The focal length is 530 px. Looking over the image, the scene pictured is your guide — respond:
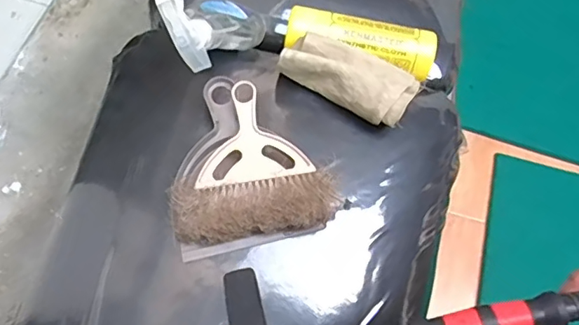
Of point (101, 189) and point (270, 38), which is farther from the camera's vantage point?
point (270, 38)

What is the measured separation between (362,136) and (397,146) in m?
0.043

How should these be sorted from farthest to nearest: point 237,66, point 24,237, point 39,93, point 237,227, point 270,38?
point 39,93
point 24,237
point 270,38
point 237,66
point 237,227

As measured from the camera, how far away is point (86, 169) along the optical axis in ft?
2.054

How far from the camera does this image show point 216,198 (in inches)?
22.11

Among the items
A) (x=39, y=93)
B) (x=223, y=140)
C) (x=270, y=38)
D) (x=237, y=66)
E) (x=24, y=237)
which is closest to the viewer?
(x=223, y=140)

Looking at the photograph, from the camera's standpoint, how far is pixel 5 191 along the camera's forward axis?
47.22 inches

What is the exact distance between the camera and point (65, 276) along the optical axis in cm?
57.9

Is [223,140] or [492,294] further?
[492,294]

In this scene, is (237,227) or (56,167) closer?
(237,227)

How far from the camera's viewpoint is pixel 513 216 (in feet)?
4.376

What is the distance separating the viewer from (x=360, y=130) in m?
0.635

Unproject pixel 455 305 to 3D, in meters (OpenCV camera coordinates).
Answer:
(0.376, 0.325, 1.192)

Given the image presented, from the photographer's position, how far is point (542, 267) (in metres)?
1.285

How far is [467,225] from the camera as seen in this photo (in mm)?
1302

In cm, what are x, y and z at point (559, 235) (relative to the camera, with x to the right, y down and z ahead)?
(67.5, 18.3, 131.3)

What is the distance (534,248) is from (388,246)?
0.870m

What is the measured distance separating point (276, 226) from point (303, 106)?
0.587 ft

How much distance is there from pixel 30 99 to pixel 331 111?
0.951 m

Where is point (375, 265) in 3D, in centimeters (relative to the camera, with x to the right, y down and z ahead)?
(9.7, 11.7, 59.2)

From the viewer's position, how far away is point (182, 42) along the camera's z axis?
21.09 inches

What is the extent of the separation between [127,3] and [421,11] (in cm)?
87.6

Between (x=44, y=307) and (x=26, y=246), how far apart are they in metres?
0.641
